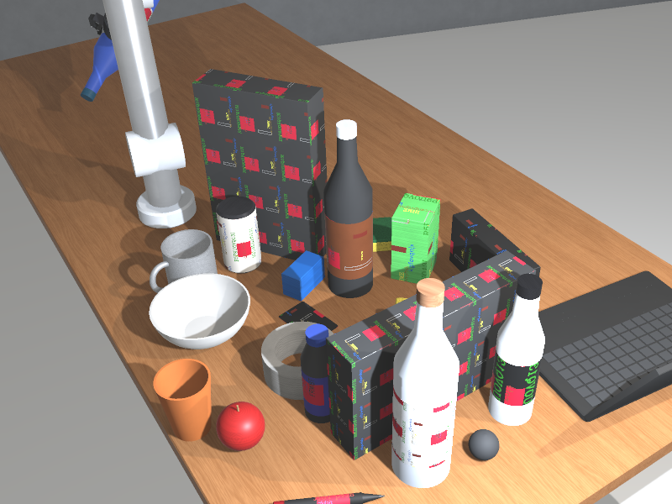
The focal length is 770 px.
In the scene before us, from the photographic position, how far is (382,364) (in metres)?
0.942

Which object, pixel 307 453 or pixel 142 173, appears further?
pixel 142 173

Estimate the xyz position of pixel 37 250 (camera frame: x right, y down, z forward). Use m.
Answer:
(-0.994, -0.004, 2.566)

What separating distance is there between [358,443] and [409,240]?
377 mm

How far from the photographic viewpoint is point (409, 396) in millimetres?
884

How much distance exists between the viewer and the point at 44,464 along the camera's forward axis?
1868 millimetres

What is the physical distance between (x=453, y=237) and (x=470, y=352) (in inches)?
12.22

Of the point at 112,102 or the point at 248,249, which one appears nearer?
the point at 248,249

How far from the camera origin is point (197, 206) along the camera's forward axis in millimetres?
1508

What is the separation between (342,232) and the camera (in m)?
1.195

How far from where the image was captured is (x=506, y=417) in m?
1.044

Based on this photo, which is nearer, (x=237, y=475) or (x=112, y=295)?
(x=237, y=475)

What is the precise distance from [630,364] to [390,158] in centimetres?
70.1

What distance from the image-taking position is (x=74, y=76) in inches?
79.41

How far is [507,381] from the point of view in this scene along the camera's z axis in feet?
3.301

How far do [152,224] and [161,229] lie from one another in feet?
0.063

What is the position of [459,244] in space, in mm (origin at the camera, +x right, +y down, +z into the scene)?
(207, -12, 1298)
